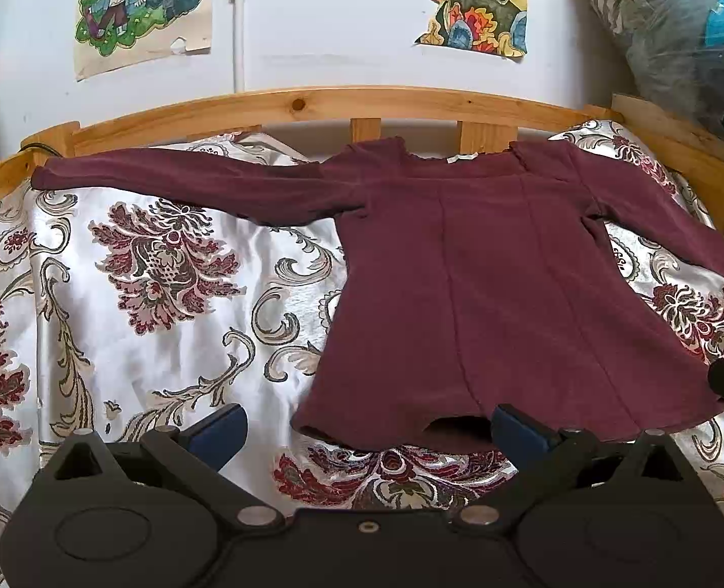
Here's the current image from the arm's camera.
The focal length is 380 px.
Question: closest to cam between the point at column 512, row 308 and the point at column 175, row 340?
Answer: The point at column 175, row 340.

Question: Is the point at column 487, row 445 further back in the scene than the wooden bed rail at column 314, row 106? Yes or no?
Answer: No.

